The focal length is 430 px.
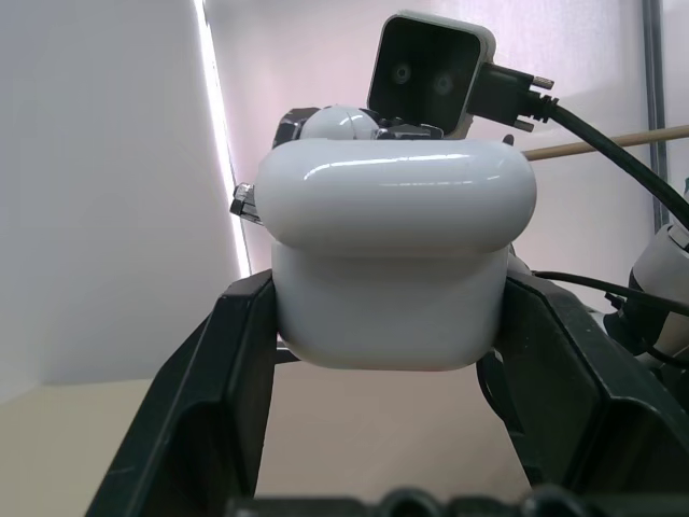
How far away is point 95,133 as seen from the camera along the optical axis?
2.763ft

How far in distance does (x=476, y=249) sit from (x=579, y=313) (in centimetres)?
2.0

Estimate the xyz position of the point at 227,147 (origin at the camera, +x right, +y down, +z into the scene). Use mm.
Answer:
(-281, -277, 1030)

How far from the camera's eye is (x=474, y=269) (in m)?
0.083

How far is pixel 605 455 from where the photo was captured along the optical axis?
0.064 metres

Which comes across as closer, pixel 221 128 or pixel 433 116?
pixel 433 116

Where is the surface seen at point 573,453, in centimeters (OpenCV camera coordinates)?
(3.6, 3.0, 6.5)

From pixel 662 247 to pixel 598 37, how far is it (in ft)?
2.919

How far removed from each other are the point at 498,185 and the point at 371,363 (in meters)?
0.045

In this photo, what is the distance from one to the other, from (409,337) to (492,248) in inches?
1.01

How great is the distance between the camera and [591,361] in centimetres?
6.2

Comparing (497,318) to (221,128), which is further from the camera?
(221,128)

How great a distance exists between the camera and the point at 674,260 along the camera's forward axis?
0.248 m

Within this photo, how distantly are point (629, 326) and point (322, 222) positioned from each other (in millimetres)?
275

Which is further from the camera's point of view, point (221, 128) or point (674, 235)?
point (221, 128)

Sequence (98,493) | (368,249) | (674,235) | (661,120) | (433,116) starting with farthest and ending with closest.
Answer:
1. (661,120)
2. (674,235)
3. (433,116)
4. (368,249)
5. (98,493)

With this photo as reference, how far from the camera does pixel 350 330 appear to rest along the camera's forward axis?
0.089 metres

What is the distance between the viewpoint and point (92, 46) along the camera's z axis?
822 mm

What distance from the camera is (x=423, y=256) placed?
78 millimetres

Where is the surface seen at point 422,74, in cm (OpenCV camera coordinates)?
(3.3, -7.8, 17.7)

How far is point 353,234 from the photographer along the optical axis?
0.244ft

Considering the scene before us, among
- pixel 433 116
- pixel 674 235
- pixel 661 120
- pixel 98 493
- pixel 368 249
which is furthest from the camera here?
pixel 661 120

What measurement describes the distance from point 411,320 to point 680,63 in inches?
45.00
